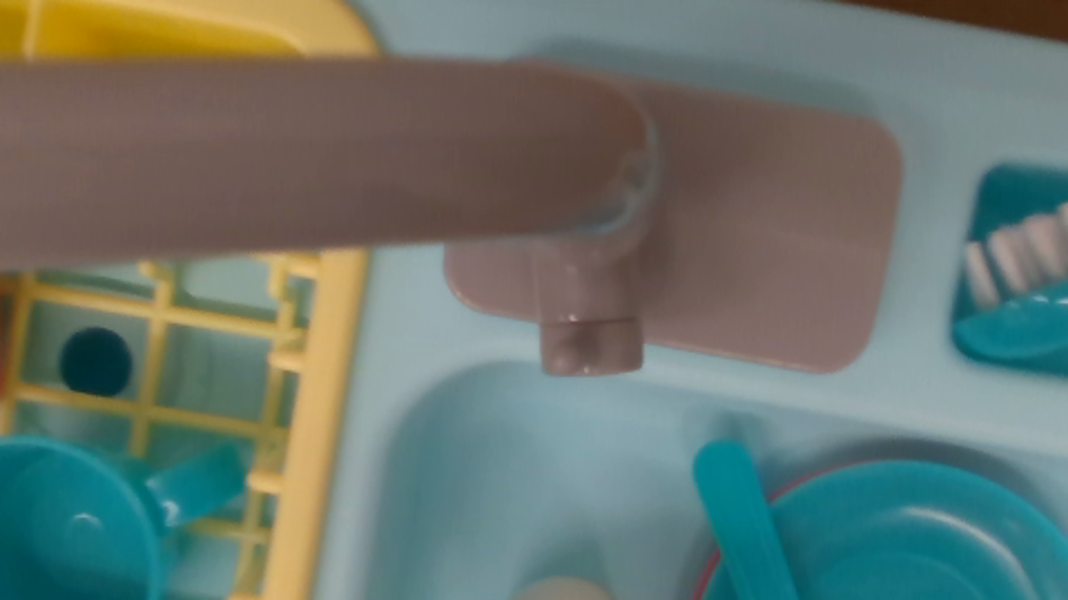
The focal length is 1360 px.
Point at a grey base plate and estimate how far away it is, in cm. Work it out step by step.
Location: (774, 237)
Edges: (720, 356), (763, 101)
Span in the image = sqrt((763 - 720)^2 + (356 - 101)^2) = 259 px
Actual span ≈ 4.9 cm
Depth = focal length * actual span / span in the image = 1360 * 4.9 / 259 = 25.7 cm
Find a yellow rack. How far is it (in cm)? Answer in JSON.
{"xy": [295, 527], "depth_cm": 27.2}
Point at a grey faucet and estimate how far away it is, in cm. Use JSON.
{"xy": [217, 159], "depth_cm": 11.1}
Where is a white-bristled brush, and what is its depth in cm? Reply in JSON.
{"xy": [1042, 271], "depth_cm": 26.6}
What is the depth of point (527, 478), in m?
0.340
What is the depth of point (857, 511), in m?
0.331
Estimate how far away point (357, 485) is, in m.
0.278
